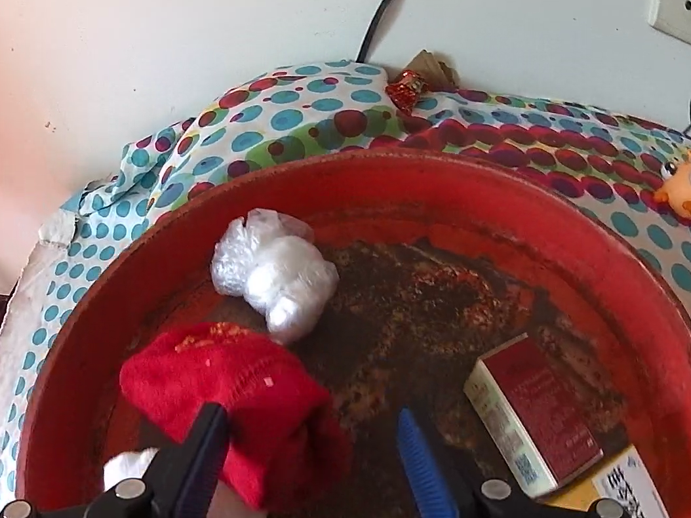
Scanning this image left to right, as in English, would you reach the red box @ (535, 414) after or before the centre?
after
Which direction, left or right, would a camera pan that heads away from the red box @ (535, 414)?
left
